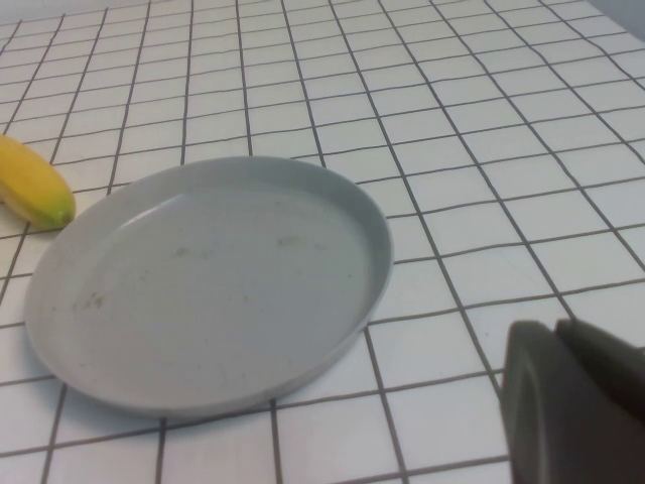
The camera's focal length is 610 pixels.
Prompt: Along the viewing direction, how far away is the spot at pixel (201,205)? Answer in a sentence.
Response: In this image, the depth of the spot at pixel (201,205) is roughly 39.3 centimetres.

Prompt: Along the viewing direction, how far away is the spot at pixel (333,120)? Answer in a sentence.
Response: In this image, the depth of the spot at pixel (333,120) is roughly 46.8 centimetres.

Prompt: Along the viewing direction, how far away is the spot at pixel (65,270)? Answer in a sentence.
Response: In this image, the depth of the spot at pixel (65,270) is roughly 34.7 centimetres.

Prompt: Along the viewing direction, how far away is the spot at pixel (97,349)? Answer in a sentence.
Response: In this image, the depth of the spot at pixel (97,349) is roughly 31.0 centimetres.

Prompt: Along the viewing direction, how far away is the spot at pixel (546,349)? Answer in a sentence.
Response: In this image, the depth of the spot at pixel (546,349) is roughly 10.2 centimetres.

Prompt: Along the viewing direction, how far away is the spot at pixel (112,240)? Answer in a sentence.
Response: In this image, the depth of the spot at pixel (112,240) is roughly 37.4 centimetres.

Prompt: Report the depth value at the spot at pixel (454,449). Answer in a sentence.
Response: The camera is separated from the spot at pixel (454,449) by 25.4 centimetres.

